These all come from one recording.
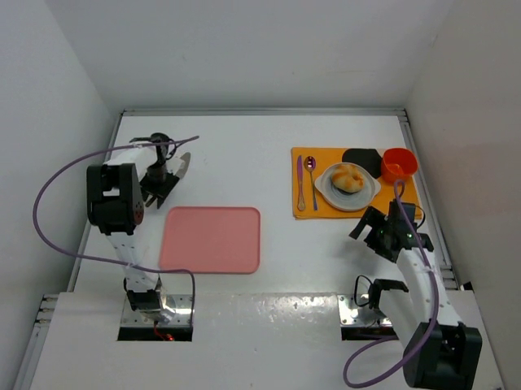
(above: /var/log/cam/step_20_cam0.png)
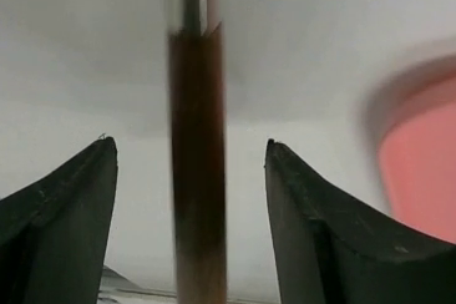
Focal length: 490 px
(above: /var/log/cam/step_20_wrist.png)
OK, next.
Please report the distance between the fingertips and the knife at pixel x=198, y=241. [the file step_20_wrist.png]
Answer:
approx 4.2 cm
